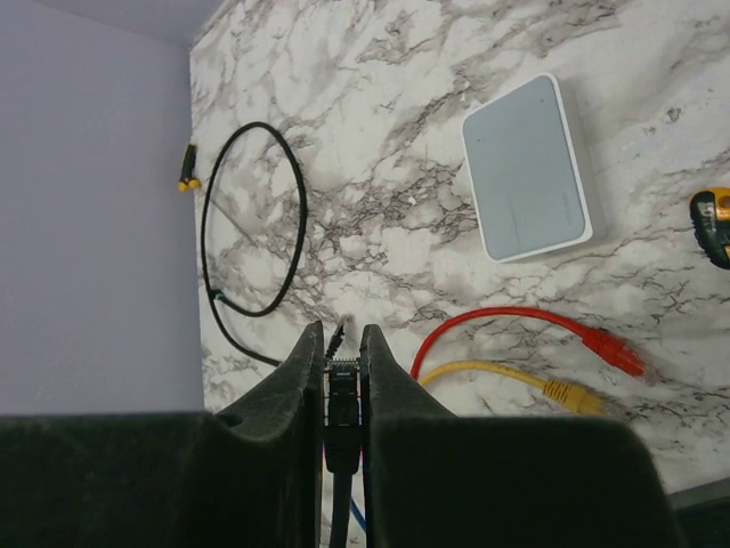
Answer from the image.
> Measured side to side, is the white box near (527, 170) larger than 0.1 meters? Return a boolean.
False
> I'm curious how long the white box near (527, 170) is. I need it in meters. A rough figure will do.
0.10 meters.
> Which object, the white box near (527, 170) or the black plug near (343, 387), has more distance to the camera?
The white box.
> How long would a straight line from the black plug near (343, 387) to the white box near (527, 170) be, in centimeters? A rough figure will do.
20 centimeters.
